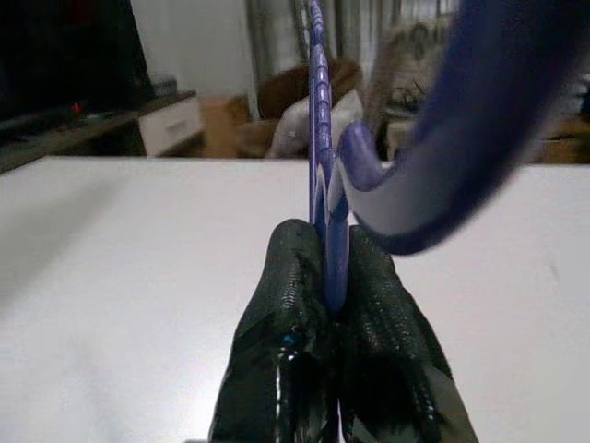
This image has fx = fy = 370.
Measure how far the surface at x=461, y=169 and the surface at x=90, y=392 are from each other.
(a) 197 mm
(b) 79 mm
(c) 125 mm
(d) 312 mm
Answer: d
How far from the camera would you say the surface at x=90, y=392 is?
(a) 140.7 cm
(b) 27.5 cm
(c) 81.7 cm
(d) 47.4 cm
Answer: b
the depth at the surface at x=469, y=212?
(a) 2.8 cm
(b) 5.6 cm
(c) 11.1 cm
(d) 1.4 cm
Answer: b
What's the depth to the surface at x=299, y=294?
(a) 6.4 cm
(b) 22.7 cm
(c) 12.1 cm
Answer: a
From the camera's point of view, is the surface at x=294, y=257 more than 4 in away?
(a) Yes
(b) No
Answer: b
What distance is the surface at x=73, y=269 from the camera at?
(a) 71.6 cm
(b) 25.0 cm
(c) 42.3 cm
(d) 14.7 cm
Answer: c
